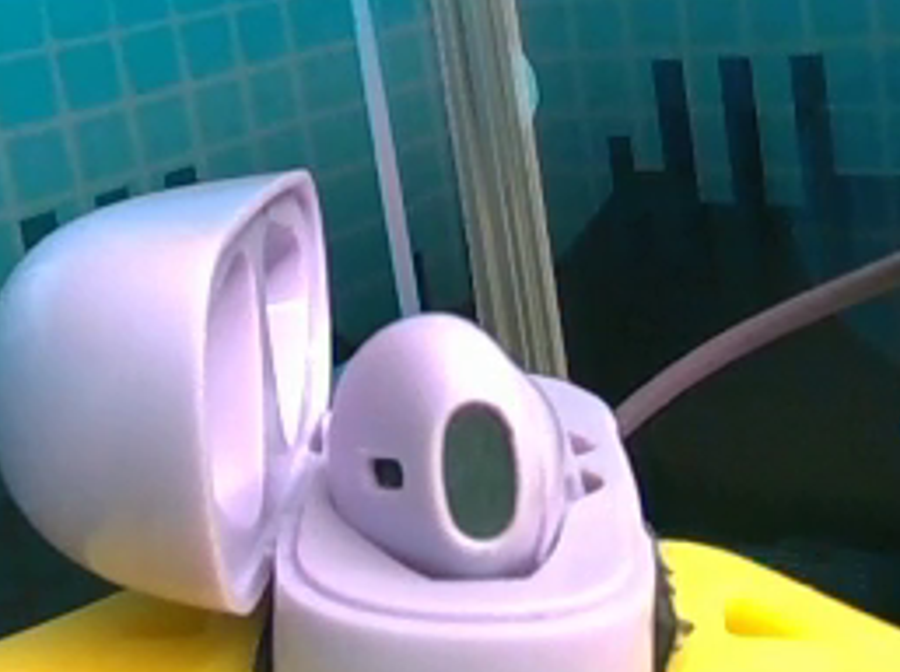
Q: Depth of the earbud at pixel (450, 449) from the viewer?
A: 6.9cm or so.
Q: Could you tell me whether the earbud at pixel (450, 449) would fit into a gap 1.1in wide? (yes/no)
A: yes
